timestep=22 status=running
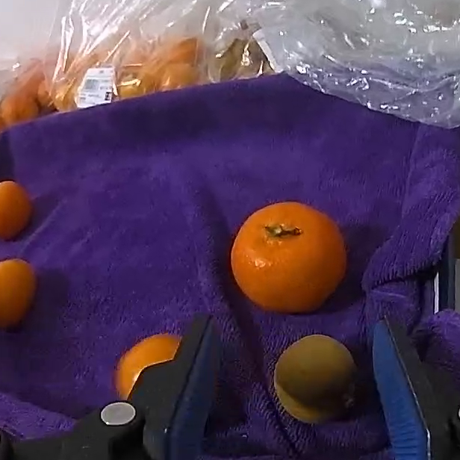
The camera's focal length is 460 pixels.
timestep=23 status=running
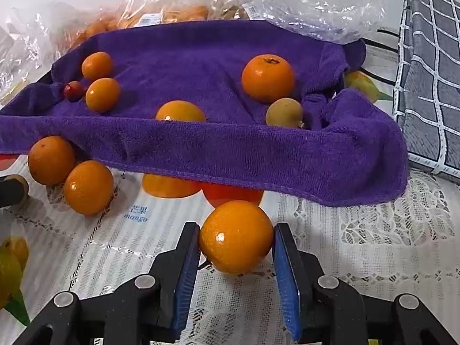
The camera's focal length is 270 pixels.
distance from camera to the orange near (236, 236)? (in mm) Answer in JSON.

{"value_mm": 104}

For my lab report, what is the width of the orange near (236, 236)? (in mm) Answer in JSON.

{"value_mm": 31}

